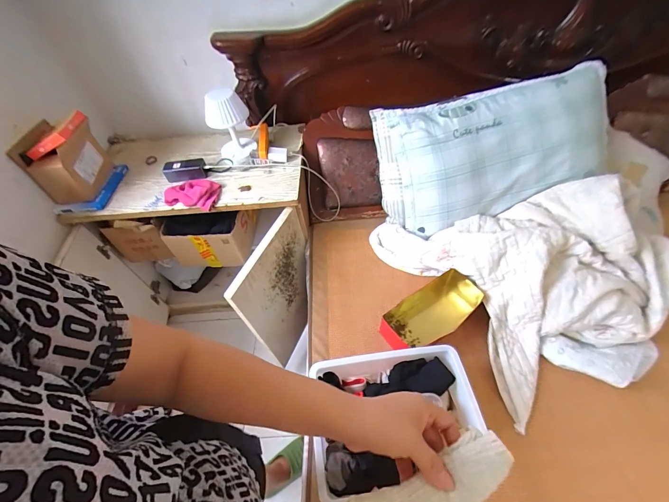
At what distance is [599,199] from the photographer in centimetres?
79.8

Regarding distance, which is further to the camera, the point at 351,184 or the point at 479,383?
the point at 351,184

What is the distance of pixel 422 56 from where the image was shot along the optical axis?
1.027 meters

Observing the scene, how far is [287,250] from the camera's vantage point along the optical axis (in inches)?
40.12

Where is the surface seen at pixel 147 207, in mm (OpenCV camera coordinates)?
(-584, -135, 977)

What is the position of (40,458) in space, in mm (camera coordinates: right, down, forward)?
(-147, 104, 157)

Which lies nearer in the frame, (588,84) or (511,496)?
(511,496)

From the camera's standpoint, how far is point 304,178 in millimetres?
1095

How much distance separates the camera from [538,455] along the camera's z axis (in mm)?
708

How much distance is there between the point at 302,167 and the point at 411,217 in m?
0.397

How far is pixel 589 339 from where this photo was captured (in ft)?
2.656

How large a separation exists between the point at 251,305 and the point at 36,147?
0.746 m

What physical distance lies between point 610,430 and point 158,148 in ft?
5.326

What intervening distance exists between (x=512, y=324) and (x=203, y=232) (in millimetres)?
991

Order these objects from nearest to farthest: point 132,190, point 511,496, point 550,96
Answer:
point 511,496, point 550,96, point 132,190

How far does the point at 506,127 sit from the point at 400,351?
71.6 centimetres

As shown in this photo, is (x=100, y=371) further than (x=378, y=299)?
No

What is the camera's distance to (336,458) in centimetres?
63.0

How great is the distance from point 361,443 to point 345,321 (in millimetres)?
622

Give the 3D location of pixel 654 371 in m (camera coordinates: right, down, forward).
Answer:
(0.801, 0.302, 0.785)

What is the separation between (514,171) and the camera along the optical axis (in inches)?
36.86

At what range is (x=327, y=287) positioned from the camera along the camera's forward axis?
3.315 ft

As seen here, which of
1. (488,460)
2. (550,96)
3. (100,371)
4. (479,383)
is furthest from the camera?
(550,96)
